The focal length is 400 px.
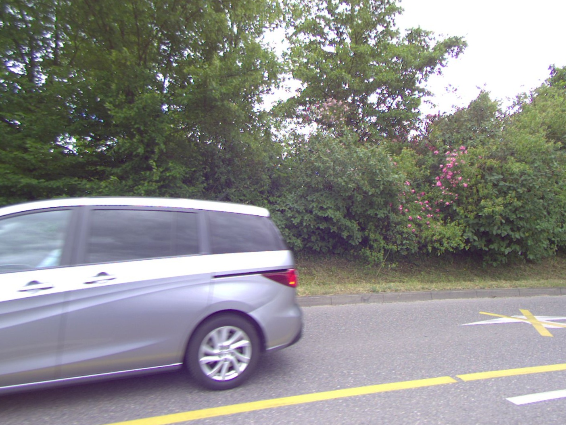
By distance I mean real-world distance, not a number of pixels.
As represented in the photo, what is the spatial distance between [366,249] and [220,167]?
3871 mm

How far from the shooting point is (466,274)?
960cm

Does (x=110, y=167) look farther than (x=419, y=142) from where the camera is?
No

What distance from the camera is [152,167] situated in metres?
7.31

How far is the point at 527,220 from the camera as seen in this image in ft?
30.1

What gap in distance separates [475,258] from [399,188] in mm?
3690

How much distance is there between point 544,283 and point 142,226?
8.04m

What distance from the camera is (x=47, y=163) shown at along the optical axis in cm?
736

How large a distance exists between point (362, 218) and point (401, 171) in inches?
77.4

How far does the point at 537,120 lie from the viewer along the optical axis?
879 centimetres

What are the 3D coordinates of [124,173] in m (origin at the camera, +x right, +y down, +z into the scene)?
(-3.18, -0.76, 7.88)

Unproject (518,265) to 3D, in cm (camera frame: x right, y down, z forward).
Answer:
(613, 132, 1051)

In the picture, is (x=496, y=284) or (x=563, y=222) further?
(x=563, y=222)

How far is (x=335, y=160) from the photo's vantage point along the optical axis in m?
8.41

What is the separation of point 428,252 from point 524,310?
405 cm

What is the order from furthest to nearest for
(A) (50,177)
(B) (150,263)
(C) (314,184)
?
(C) (314,184) → (A) (50,177) → (B) (150,263)

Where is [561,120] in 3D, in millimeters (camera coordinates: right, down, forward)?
(7695, -2418, 11241)

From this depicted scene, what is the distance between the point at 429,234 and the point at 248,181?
15.1 ft

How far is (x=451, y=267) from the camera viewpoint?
9.96 metres

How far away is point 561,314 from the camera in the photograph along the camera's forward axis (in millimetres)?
6233

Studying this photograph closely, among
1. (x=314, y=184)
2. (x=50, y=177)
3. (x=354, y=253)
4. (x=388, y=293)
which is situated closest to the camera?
(x=388, y=293)

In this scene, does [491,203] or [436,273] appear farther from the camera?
[436,273]

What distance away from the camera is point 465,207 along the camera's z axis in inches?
364
